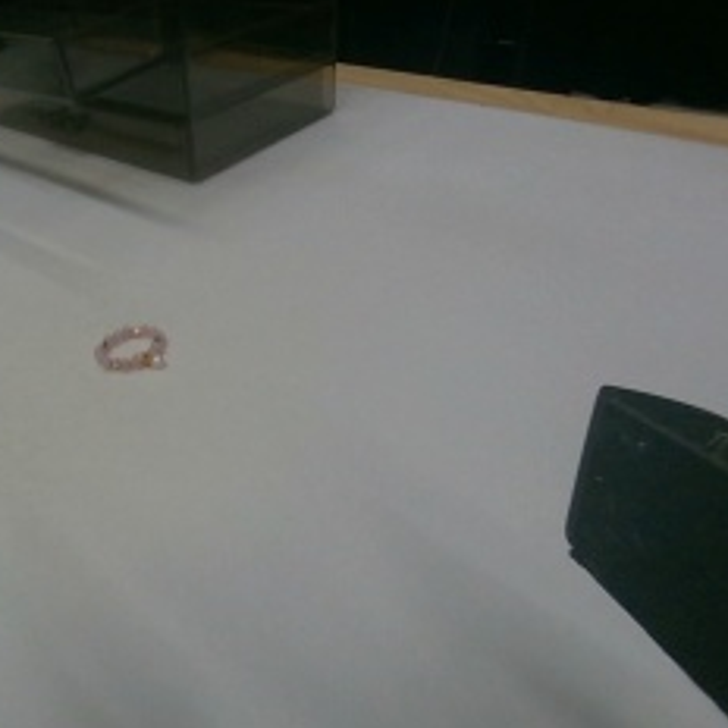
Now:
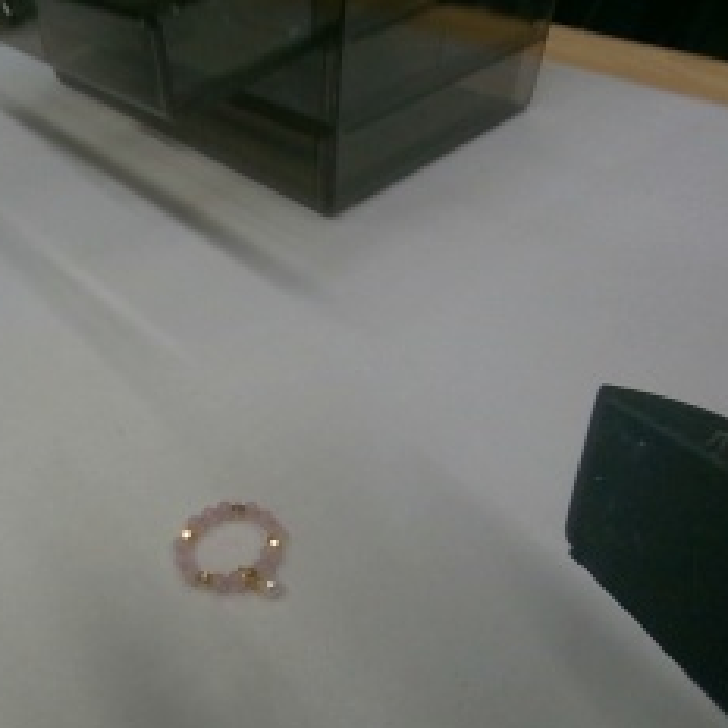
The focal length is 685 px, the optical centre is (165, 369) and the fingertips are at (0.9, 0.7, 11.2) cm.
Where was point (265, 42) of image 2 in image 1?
[134, 60]
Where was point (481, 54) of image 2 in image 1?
[289, 71]
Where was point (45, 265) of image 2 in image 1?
out of view
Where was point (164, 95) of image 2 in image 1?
[69, 87]
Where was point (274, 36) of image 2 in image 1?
[139, 56]
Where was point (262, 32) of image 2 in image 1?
[130, 55]
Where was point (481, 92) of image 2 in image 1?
[295, 101]
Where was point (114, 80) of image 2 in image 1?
[33, 86]
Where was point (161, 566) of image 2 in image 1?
[90, 365]
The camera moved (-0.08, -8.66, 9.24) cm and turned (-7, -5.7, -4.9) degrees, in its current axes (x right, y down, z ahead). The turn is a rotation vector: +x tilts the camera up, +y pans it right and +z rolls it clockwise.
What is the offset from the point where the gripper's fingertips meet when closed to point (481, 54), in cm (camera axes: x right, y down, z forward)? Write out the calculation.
Match in image 1: (289, 71)
Lens distortion: small
Corrected for the turn = (289, 71) rotated by (7, 5.7, 4.9) degrees = (403, -28)
Disparity in y = -28 − 54 = -82 px
Pixels from centre = -28 − 369 = -397 px
Depth = (focal length × move down − pixels from centre × move ahead) ÷ disparity = (685 × (-8.66) − (-397) × 9.24) ÷ (-82) = (-5932.1 − (-3668.28)) ÷ (-82) = -2263.82 ÷ (-82) = 27.6 cm
Right of the camera ≈ 12.9 cm
Down from the camera ≈ -12.8 cm
Offset = (right, down, depth) − fingertips = (12.9, -12.8, 27.6) − (0.9, 0.7, 11.2) = (12.0, -13.5, 16.4) cm
If I closed now, would that point be between the fingertips? no
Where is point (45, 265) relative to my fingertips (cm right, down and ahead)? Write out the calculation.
Match in image 1: out of view, so can't triangulate
Depth by eye ≈ 27.9 cm
Right of the camera = (x − centre x) × depth ÷ focal length = (45 − 165) × 27.9 ÷ 685 = -4.9 cm
Down from the camera = (y − centre y) × depth ÷ focal length = (265 − 369) × 27.9 ÷ 685 = -4.2 cm
Offset = (right, down, depth) − fingertips = (-4.9, -4.2, 27.9) − (0.9, 0.7, 11.2) = (-5.8, -4.9, 16.7) cm
If I closed now, would that point be between the fingertips? no
